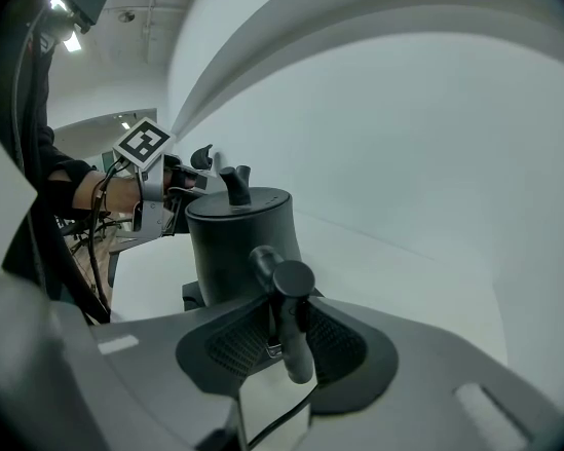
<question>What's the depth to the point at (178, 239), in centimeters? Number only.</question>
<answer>47.6</answer>
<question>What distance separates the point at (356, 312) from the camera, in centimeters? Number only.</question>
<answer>7.5</answer>
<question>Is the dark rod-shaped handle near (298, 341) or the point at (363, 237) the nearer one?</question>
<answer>dark rod-shaped handle near (298, 341)</answer>
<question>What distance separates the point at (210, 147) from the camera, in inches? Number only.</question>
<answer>38.4</answer>
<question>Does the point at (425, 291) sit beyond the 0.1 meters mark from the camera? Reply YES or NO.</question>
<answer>YES.</answer>
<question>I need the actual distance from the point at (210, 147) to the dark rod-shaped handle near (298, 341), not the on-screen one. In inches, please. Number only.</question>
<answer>47.1</answer>
